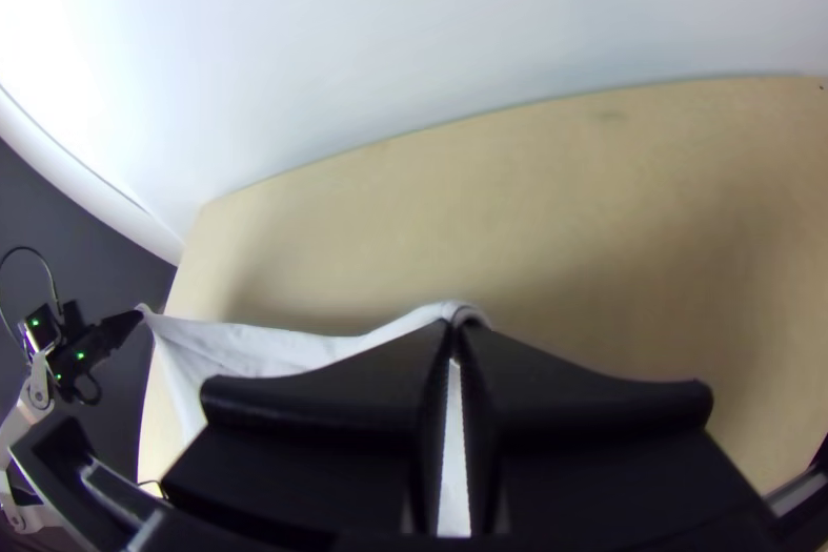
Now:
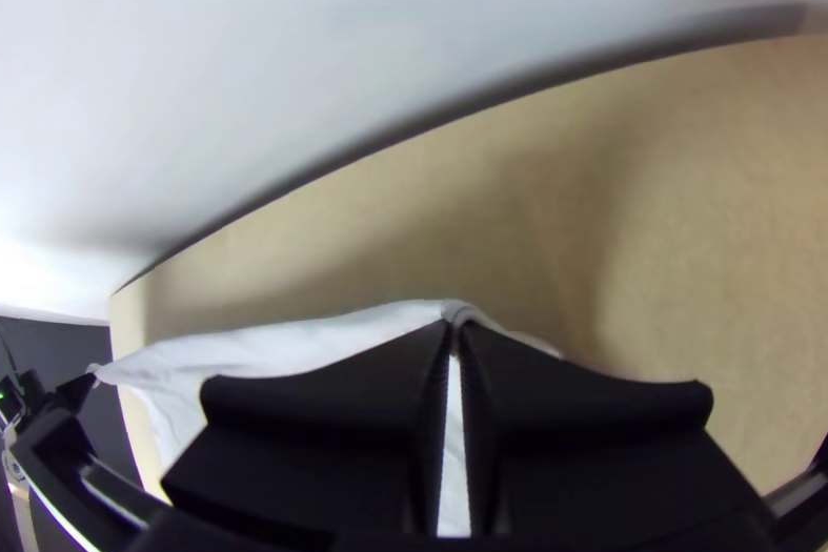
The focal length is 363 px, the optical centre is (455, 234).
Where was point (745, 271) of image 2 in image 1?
[733, 175]
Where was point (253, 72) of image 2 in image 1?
[482, 34]
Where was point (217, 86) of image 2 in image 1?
[457, 34]
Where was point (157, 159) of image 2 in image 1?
[384, 65]
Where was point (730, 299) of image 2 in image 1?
[724, 186]
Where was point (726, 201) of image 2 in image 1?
[721, 143]
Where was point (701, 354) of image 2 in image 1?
[708, 211]
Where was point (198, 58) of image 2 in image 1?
[459, 13]
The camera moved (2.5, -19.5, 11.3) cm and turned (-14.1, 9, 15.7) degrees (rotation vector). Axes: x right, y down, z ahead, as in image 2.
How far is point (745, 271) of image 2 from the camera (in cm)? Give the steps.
In image 1: (733, 175)
Lens distortion: too large to triangulate
Estimated depth ~ 14.3 cm
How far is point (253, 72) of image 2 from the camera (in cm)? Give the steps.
In image 1: (482, 34)
Lens distortion: too large to triangulate
Estimated depth ~ 17.1 cm
